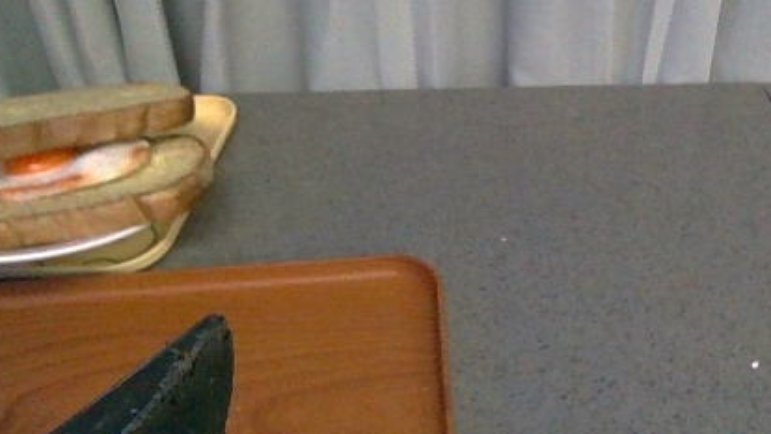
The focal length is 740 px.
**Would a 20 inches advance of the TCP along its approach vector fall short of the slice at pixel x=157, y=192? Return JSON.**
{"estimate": false}

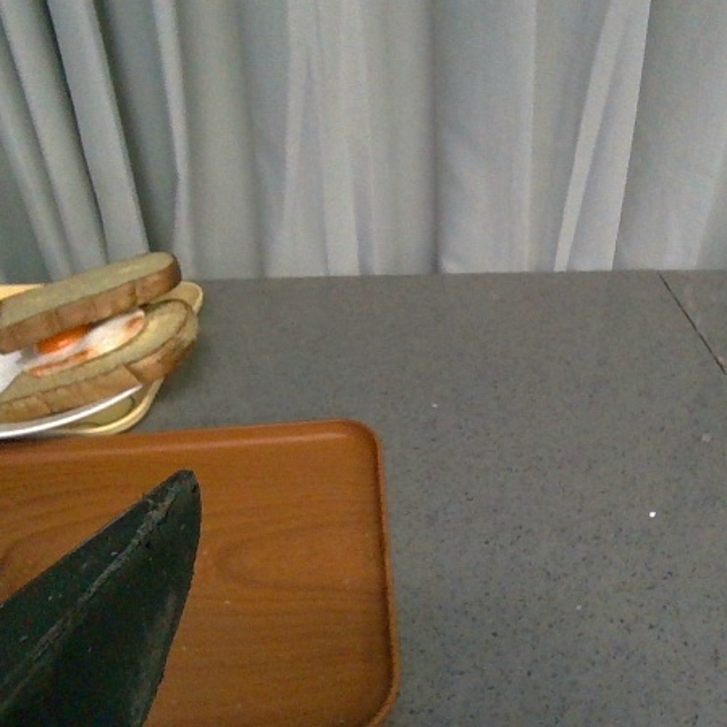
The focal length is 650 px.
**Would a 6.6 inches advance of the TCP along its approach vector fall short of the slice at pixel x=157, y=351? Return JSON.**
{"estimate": true}

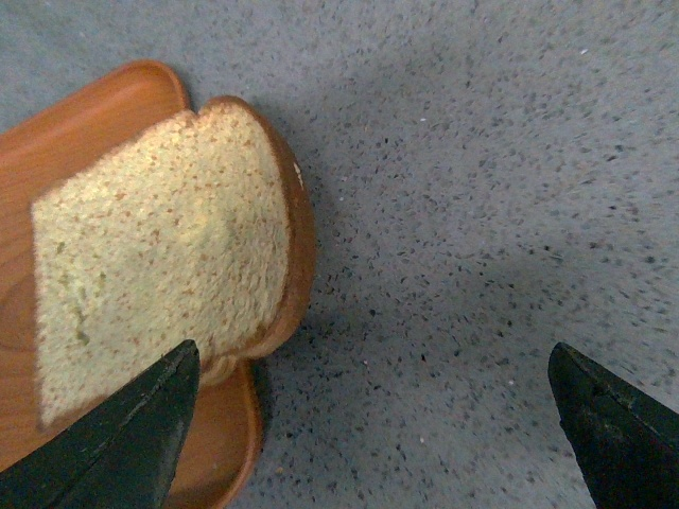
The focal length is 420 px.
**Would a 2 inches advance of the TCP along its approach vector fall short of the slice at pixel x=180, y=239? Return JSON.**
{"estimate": true}

